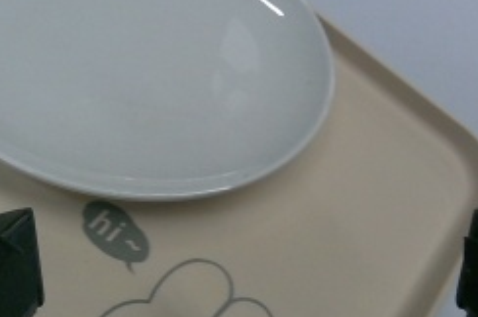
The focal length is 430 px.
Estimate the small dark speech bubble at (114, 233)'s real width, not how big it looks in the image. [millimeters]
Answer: 17
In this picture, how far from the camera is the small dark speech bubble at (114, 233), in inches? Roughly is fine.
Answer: 7
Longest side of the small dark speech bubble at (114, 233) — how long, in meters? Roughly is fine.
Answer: 0.03
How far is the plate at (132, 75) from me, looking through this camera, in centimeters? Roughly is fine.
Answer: 21
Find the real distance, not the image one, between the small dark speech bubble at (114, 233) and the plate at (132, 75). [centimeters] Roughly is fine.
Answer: 9
